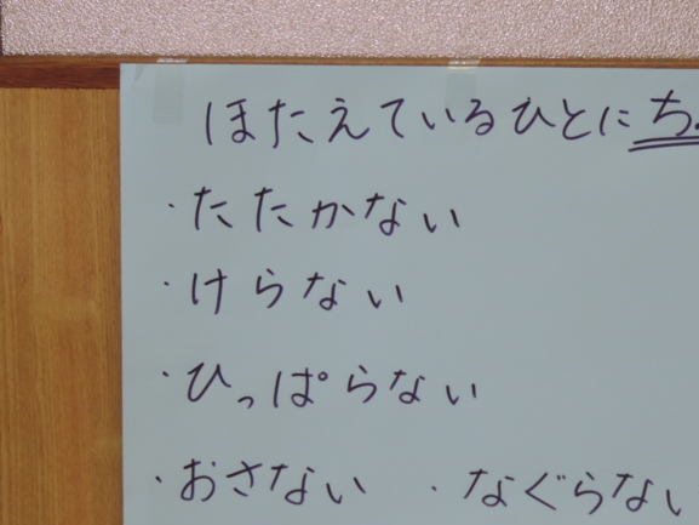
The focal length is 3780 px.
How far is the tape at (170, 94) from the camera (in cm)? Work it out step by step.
Edge pixels: (169, 64), (167, 124)
Real span ≈ 3.1 cm
Span in pixels = √((169 - 167)² + (124 - 64)²) = 60 px
Distance = focal length × real span / span in pixels = 3780 × 3.1 / 60 = 195.3 cm
